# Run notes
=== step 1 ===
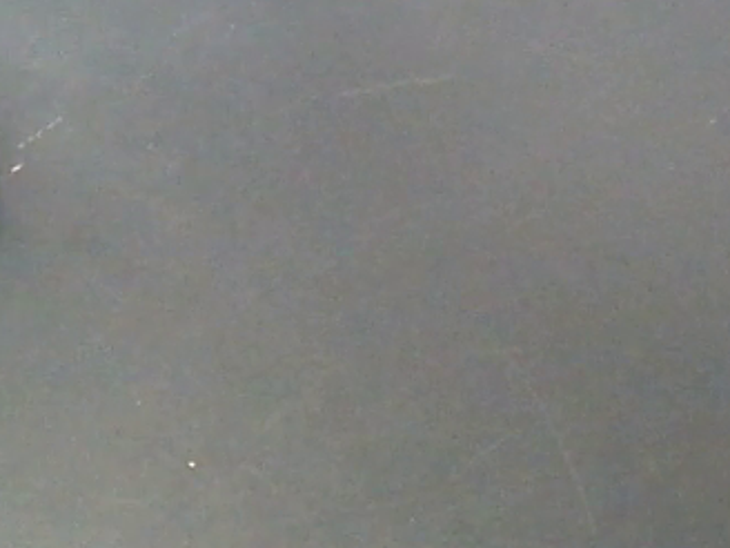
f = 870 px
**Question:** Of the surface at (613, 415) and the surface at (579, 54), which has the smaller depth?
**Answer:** surface at (613, 415)

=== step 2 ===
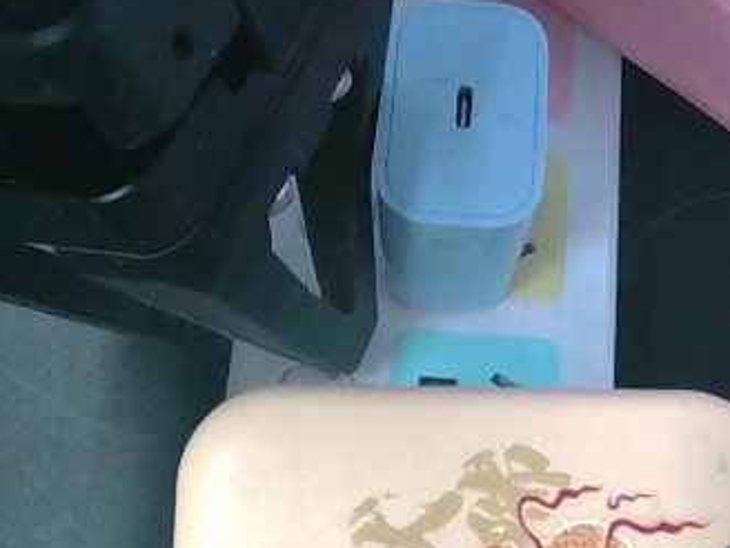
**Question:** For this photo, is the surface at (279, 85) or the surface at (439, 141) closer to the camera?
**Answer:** surface at (279, 85)

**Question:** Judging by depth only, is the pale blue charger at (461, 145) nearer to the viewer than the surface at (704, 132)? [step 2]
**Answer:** Yes

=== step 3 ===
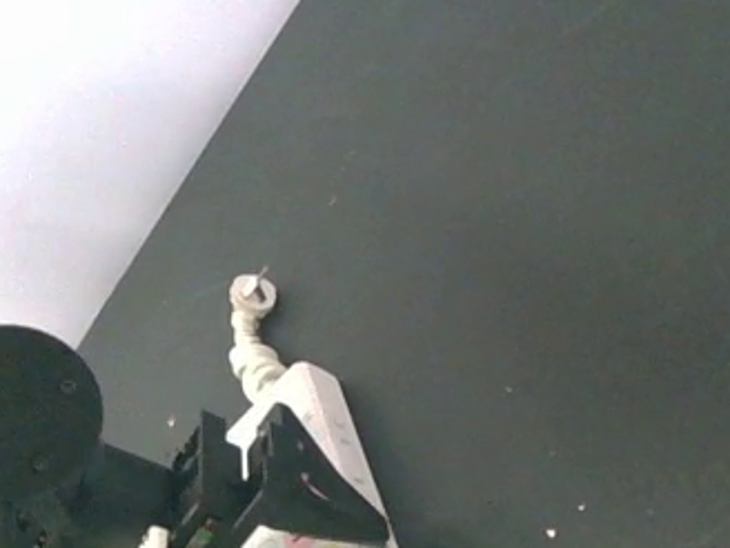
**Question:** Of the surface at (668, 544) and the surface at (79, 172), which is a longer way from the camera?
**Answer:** surface at (79, 172)

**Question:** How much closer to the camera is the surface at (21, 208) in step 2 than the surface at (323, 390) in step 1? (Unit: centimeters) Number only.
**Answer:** 27.1

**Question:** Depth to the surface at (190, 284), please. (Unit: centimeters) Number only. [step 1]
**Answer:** 43.9

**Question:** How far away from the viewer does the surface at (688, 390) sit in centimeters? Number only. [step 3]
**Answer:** 34.1

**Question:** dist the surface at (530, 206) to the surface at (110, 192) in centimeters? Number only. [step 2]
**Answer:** 7.2

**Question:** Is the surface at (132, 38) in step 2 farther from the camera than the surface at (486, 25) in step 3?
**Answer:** No

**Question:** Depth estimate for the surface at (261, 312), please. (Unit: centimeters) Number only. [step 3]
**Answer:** 61.4

